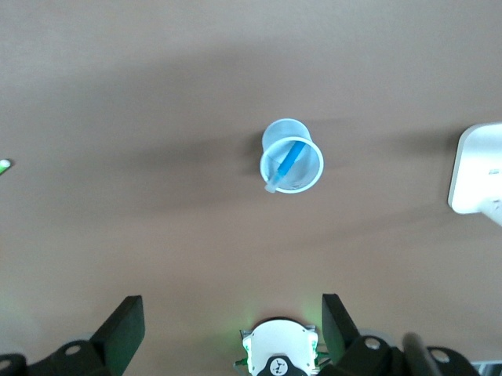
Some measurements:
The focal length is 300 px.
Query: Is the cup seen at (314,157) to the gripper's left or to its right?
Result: right
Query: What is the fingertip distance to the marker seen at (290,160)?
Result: 13.0in
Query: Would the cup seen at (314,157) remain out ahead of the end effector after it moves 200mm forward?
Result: yep
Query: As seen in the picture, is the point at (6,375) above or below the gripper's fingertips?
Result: below
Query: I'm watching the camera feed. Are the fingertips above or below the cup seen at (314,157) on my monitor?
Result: below
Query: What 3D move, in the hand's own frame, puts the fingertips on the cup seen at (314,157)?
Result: right: 4.2in; up: 2.9in; forward: 12.2in
